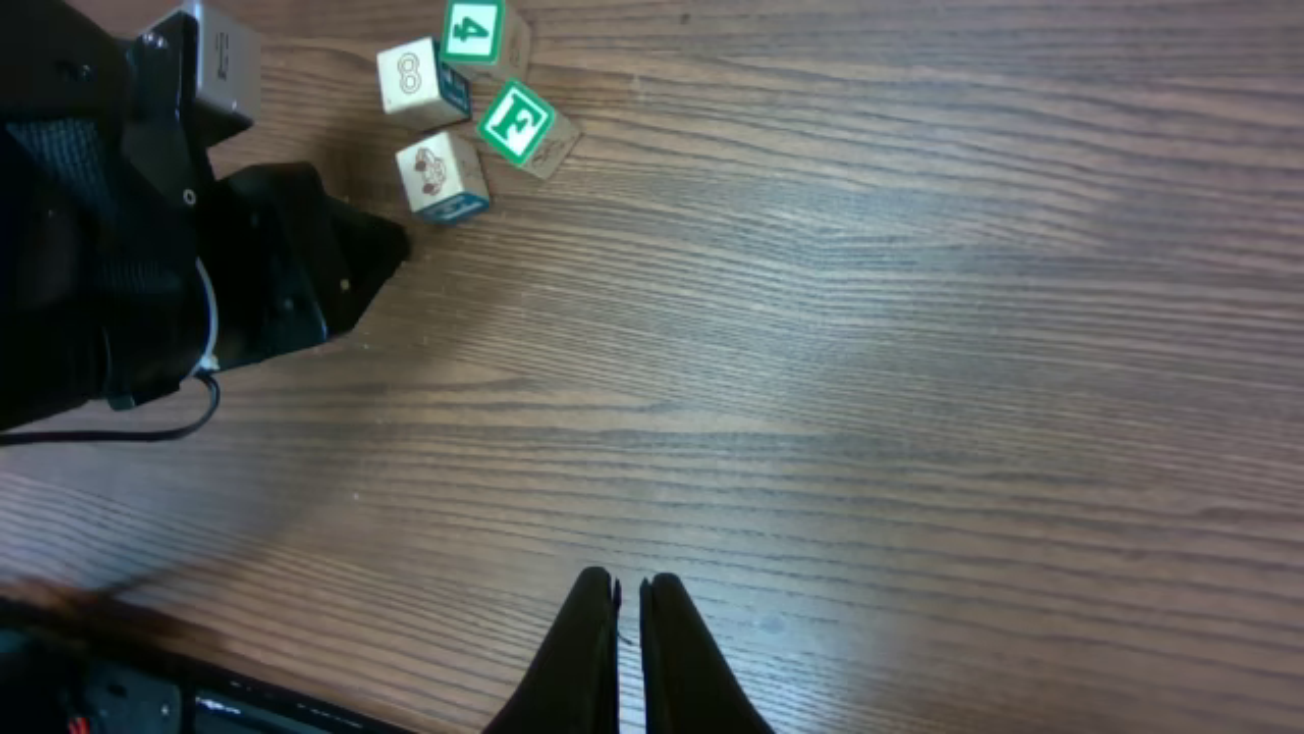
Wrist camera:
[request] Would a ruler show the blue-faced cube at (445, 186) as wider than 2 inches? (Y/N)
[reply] N
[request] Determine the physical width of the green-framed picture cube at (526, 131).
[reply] Approx. 1.5 inches
